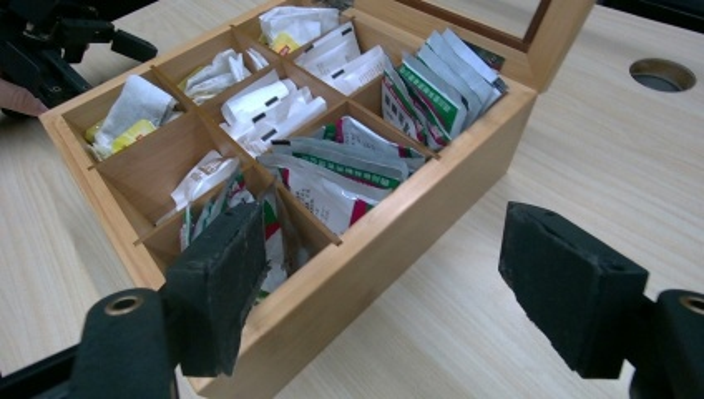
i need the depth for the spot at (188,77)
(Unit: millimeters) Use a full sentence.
The spot at (188,77) has a depth from the camera of 281 millimeters.
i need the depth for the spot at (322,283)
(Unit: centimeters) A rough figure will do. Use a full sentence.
From the lens, the spot at (322,283) is about 15 centimeters away.
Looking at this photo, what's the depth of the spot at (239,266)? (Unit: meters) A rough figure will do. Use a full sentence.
The spot at (239,266) appears at a camera distance of 0.08 meters.
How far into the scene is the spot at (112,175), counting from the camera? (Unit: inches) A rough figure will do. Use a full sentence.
The camera sees the spot at (112,175) at a depth of 9 inches.
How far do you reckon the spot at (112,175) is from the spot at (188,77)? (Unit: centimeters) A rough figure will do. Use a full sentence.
The distance separating the spot at (112,175) and the spot at (188,77) is roughly 10 centimeters.
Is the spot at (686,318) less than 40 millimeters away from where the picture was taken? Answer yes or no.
No.
